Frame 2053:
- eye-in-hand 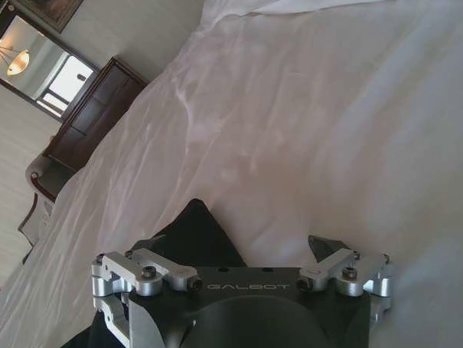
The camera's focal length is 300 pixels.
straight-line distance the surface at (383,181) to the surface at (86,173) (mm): 1307
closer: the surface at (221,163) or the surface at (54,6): surface at (221,163)
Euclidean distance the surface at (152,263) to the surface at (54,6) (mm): 3468
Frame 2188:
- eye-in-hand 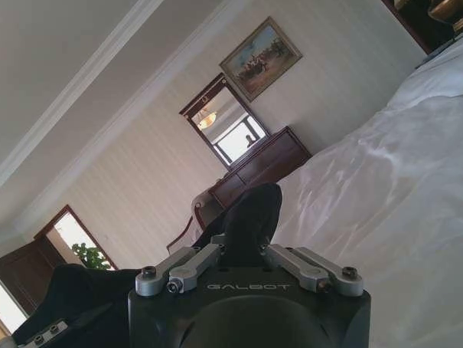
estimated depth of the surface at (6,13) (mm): 1934
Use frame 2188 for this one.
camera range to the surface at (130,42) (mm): 2873
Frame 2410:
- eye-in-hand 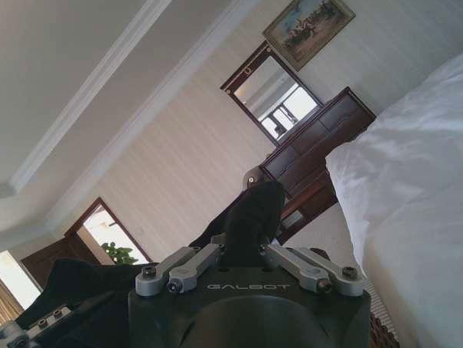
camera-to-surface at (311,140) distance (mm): 2972
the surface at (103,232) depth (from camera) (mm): 4327
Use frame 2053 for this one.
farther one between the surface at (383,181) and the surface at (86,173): surface at (86,173)
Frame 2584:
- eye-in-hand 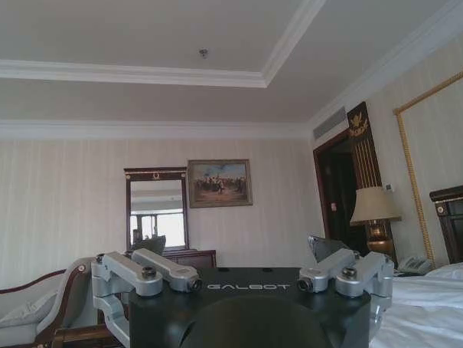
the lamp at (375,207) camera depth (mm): 2640
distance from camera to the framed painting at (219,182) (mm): 3772
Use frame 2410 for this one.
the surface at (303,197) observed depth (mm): 1630
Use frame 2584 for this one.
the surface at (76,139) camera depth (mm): 3460
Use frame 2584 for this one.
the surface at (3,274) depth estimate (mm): 2963
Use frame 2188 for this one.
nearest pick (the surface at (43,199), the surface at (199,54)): surface at (199,54)
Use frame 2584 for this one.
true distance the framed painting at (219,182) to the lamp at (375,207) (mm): 1812
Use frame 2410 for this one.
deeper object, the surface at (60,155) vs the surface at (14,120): surface at (60,155)
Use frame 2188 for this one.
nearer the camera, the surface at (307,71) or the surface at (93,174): surface at (307,71)
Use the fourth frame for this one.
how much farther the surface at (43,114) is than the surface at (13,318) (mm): 765
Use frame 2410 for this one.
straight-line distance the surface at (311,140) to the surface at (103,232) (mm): 3221
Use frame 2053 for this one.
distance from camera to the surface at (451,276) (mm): 131
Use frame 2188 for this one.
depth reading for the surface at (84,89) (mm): 2968
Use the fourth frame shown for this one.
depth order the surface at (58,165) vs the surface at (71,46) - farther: surface at (58,165)
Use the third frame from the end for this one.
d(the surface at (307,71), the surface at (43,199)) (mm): 4122
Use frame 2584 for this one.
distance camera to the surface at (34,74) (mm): 2506
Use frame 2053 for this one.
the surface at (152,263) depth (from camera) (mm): 142
